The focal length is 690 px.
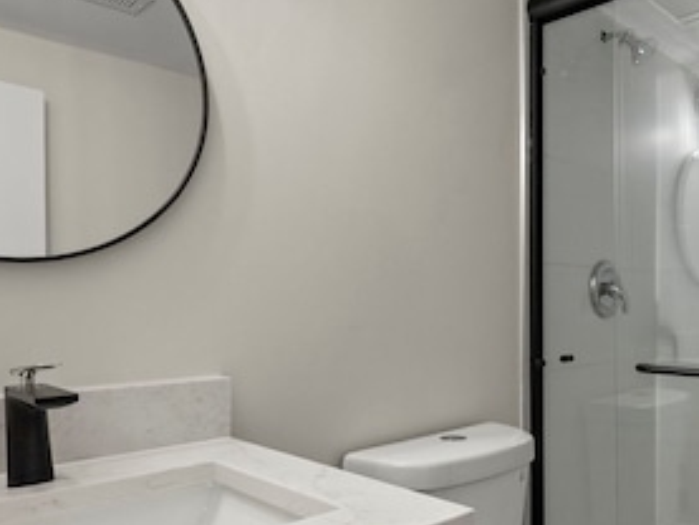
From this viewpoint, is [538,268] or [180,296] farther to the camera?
[538,268]

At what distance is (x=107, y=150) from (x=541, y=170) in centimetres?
116

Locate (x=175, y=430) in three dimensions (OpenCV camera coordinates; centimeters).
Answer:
(-28, 28, 117)

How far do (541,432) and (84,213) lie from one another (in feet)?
4.20

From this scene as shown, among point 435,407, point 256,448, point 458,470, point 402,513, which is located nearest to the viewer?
point 402,513

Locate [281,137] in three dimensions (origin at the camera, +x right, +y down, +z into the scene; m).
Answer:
(-0.12, -0.23, 1.38)

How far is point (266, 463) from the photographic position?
104 centimetres

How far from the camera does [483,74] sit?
180 cm

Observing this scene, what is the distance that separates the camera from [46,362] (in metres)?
1.09

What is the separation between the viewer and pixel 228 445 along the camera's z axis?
1.16 metres

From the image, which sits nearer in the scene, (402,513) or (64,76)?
(402,513)

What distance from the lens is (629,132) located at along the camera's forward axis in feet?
6.45

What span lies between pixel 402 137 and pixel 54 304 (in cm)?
82

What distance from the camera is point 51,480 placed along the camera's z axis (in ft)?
3.21

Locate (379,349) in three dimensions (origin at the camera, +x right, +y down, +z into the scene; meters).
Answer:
(0.08, 0.20, 1.51)

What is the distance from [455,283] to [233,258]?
60 cm

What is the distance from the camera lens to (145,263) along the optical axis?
1.20m

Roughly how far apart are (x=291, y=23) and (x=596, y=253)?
107cm

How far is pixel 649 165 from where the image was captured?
6.35ft

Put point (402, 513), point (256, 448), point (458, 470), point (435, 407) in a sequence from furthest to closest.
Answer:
point (435, 407) → point (458, 470) → point (256, 448) → point (402, 513)

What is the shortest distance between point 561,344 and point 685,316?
15.1 inches

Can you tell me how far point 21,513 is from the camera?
3.00 ft

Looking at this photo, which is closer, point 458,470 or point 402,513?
point 402,513
